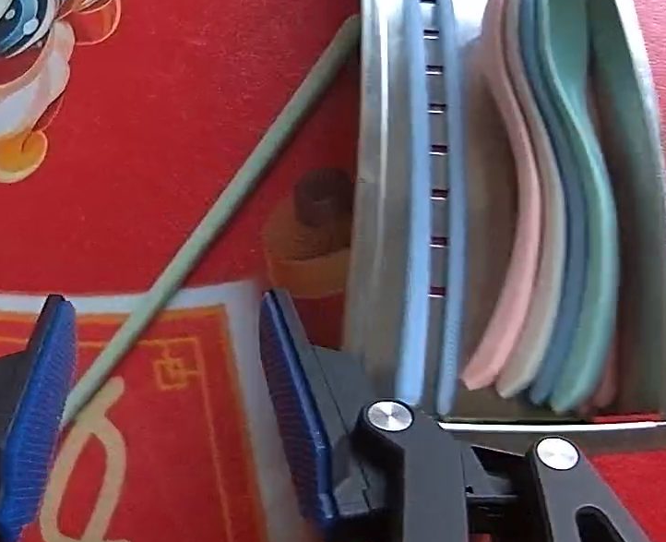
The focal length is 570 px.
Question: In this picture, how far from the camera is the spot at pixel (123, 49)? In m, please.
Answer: About 0.199 m.

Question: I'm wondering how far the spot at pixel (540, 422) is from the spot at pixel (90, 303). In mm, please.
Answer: About 148 mm apart.

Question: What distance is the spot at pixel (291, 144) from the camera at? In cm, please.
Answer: Somewhere near 19.1 cm.

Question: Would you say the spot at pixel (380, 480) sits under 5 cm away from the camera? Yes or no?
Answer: No

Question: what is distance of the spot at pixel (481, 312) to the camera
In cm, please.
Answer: 17.7 cm or so.

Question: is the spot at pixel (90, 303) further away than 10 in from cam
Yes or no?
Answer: No

